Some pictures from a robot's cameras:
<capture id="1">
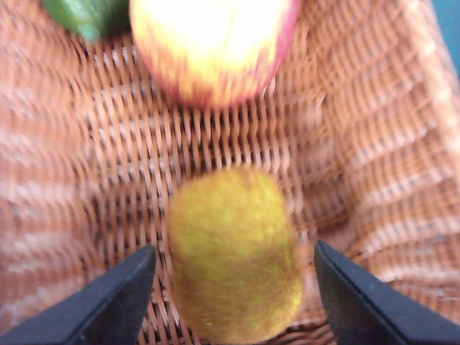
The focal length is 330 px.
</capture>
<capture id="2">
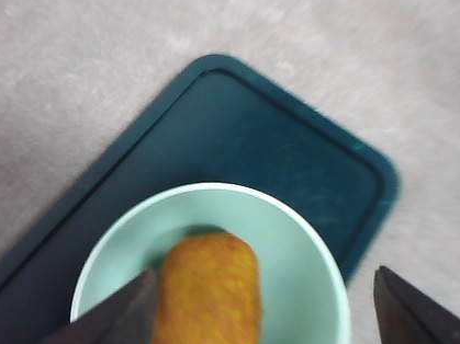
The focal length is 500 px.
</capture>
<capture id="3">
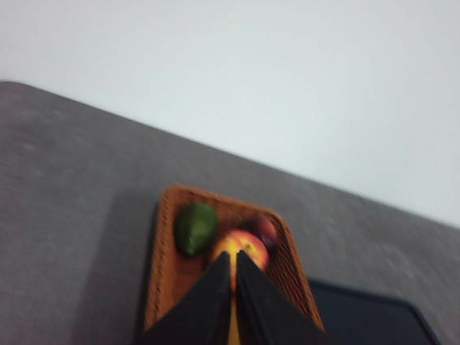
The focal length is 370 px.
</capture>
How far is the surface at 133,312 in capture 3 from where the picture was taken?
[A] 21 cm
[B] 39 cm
B

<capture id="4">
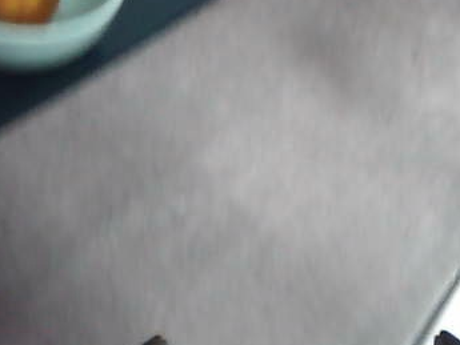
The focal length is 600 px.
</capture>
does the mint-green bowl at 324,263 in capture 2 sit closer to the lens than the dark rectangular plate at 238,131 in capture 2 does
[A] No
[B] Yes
B

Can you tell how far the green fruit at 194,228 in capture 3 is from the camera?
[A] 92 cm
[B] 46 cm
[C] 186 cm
B

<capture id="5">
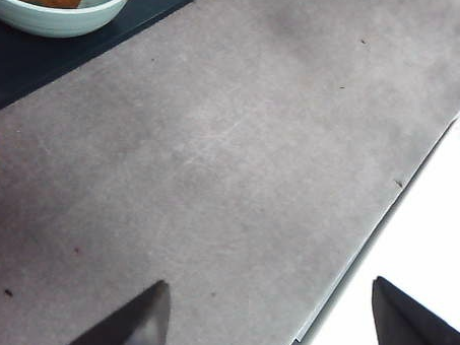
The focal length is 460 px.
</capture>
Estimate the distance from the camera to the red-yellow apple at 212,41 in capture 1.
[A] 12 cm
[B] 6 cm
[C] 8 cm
A

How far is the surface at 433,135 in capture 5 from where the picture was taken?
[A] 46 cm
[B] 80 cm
A

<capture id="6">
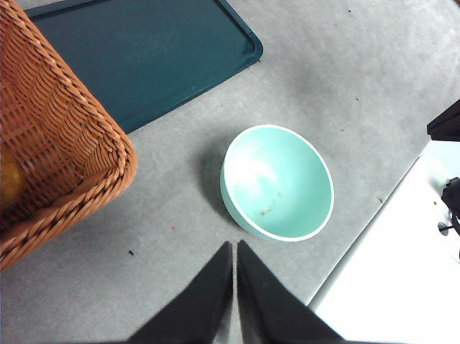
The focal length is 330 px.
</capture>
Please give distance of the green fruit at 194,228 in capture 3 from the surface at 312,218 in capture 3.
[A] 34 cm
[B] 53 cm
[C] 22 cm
A

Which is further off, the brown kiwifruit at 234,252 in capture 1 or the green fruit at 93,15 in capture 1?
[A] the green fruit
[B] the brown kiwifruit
A

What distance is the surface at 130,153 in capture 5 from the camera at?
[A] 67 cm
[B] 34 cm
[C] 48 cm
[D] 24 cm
B

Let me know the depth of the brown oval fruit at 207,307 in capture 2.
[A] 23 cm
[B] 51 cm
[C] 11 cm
A

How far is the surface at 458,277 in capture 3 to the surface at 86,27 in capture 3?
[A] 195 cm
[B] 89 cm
B

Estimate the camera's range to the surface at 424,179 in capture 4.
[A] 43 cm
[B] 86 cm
A

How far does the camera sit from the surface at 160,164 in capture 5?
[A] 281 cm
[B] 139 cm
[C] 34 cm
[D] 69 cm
C

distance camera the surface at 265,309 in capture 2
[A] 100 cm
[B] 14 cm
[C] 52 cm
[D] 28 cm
D

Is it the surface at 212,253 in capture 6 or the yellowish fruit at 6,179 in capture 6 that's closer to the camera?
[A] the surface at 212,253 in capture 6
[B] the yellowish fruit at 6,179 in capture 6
B

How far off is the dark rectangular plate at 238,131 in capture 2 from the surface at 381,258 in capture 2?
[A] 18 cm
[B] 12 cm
B

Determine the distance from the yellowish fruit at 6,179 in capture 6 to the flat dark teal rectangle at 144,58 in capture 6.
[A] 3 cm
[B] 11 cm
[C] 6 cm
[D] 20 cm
D

